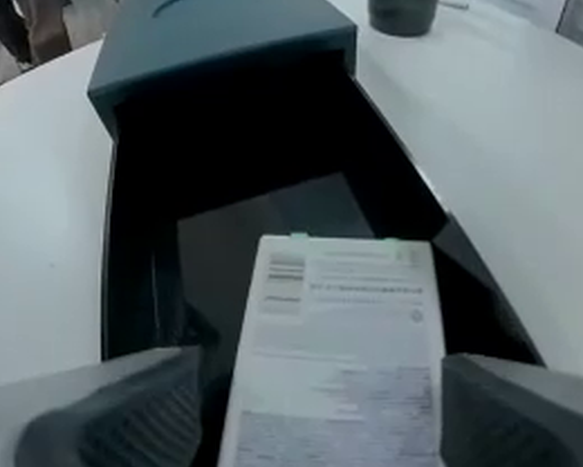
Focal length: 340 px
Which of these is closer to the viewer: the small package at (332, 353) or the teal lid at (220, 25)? the small package
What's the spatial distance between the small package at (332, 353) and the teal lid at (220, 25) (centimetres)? 18.8 centimetres
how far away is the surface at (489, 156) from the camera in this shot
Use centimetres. 19.6 centimetres
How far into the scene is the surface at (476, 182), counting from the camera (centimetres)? 18.6 centimetres
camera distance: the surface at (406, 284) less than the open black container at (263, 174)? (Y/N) Y
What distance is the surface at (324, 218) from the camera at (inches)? 7.3 inches
